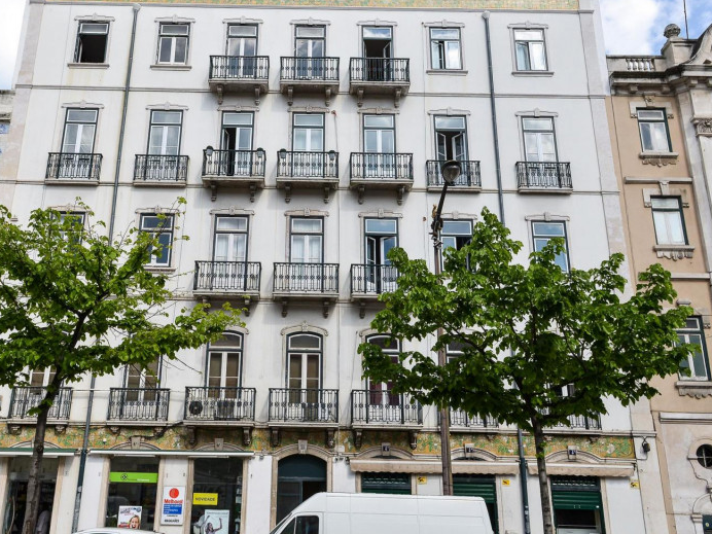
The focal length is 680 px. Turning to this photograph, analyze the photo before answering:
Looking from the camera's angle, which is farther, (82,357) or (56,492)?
(56,492)

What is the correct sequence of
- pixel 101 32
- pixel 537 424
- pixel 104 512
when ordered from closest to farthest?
pixel 537 424 → pixel 104 512 → pixel 101 32

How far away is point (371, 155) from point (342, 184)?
1.36 metres

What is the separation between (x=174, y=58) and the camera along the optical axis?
23251mm

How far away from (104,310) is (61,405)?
865 centimetres

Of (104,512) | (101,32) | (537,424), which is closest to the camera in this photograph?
(537,424)

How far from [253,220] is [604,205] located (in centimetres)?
1133

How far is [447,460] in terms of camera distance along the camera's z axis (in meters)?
15.1

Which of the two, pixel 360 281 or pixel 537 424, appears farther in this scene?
pixel 360 281

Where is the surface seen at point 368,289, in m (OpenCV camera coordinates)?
(0.37, 0.69, 20.83)

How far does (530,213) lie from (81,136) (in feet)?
49.4

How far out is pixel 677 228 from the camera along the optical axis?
22.5 meters

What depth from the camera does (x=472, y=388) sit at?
1192cm

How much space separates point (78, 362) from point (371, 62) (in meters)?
15.6

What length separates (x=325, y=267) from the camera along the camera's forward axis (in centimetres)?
2102

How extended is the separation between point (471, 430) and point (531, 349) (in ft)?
29.7

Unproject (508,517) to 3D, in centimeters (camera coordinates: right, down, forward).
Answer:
(425, 702, 1948)

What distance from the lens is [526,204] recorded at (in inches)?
881

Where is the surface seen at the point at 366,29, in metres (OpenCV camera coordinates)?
(0.36, -8.44, 24.00)

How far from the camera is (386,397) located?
787 inches

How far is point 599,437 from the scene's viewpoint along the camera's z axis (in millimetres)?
20313

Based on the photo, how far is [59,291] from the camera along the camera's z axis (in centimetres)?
1198

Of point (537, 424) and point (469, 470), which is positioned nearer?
point (537, 424)
